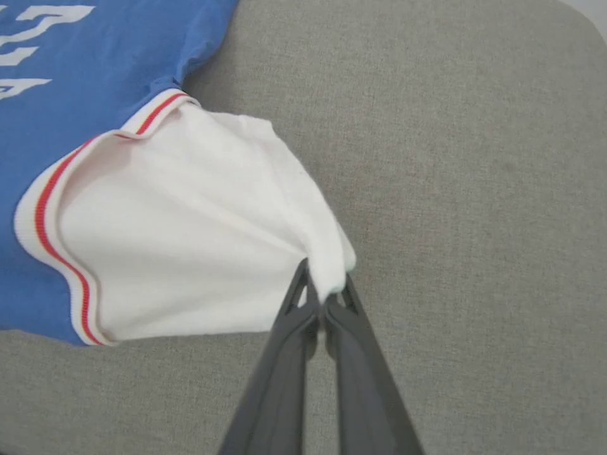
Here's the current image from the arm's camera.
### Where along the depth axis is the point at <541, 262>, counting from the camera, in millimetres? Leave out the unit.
208

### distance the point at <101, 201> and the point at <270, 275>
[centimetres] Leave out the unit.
8.6

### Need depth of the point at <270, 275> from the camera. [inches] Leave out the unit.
5.0

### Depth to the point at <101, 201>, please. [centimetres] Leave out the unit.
14.5

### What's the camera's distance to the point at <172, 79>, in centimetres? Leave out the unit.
22.2

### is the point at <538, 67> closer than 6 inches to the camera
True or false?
false

